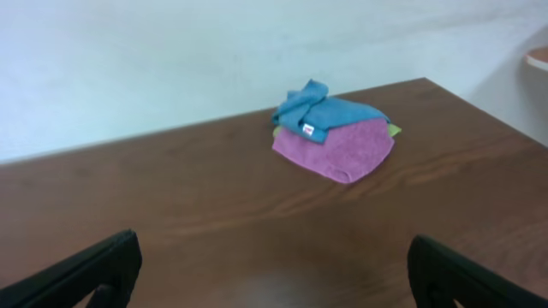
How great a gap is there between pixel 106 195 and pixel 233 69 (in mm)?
383

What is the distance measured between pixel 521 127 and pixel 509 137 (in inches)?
23.40

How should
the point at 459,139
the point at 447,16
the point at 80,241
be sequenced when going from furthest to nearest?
the point at 447,16
the point at 459,139
the point at 80,241

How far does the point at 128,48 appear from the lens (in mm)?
595

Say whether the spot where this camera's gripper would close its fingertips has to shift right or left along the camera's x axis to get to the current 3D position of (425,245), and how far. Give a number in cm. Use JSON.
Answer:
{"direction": "right", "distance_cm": 4.7}

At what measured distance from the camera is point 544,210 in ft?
1.264

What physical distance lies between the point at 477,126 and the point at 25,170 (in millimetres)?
985

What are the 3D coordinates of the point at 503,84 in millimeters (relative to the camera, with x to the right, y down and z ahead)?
(701, -207, 833)

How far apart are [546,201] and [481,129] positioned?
18.9 centimetres

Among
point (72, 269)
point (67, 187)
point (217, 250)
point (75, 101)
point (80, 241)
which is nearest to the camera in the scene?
point (72, 269)

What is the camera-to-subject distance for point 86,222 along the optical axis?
47.7cm

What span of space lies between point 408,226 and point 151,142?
0.567 meters

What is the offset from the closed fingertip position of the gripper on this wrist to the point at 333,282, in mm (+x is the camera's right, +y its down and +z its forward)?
(77, 127, 249)

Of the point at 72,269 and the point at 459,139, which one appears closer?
the point at 72,269

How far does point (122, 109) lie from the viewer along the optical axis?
659mm

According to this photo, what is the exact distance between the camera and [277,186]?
0.492 metres

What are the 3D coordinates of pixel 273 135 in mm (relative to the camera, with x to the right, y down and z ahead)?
(4, -36, 591)

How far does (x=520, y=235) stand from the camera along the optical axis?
361mm

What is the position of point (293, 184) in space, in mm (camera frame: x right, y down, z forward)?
(38, 56, 492)

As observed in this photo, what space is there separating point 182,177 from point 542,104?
114.4 cm

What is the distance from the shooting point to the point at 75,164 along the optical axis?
62.3cm

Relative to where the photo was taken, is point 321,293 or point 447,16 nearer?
point 321,293

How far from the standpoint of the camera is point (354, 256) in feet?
1.210

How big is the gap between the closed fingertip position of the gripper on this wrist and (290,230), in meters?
0.331

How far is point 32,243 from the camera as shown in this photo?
0.454 metres

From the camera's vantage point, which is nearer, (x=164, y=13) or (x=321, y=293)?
(x=321, y=293)

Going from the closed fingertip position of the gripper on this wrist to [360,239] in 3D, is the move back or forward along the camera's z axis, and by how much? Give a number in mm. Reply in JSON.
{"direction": "forward", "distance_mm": 292}
